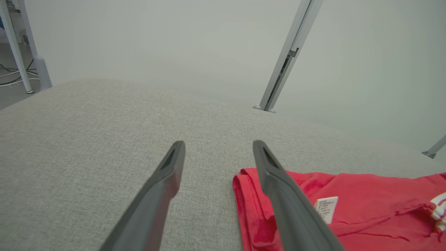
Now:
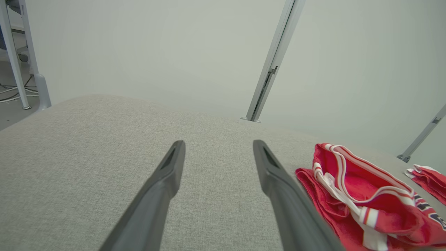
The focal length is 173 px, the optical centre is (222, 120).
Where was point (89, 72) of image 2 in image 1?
[90, 54]
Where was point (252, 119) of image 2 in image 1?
[266, 108]
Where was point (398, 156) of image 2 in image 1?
[423, 152]
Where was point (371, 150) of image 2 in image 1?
[404, 148]
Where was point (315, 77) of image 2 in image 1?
[340, 62]
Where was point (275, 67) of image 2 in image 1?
[296, 49]
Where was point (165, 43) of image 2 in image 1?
[171, 20]
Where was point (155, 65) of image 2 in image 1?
[160, 45]
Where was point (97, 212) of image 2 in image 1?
[73, 240]
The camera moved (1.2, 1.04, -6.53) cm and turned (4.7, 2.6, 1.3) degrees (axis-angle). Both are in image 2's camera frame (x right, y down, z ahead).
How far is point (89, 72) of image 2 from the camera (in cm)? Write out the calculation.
Match in image 1: (90, 54)
Lens distortion: small
With the camera's turn undone = (90, 54) rotated by (-4.7, -2.6, -1.3) degrees = (80, 71)
Shift in x = 80 - 89 = -9 px, too small to triangulate
Depth by eye ≈ 73.3 cm
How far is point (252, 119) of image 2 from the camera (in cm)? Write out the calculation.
Match in image 1: (266, 108)
Lens distortion: small
With the camera's turn undone = (266, 108) rotated by (-4.7, -2.6, -1.3) degrees = (258, 121)
Shift in x = 258 - 252 = 6 px, too small to triangulate
Depth by eye ≈ 86.2 cm
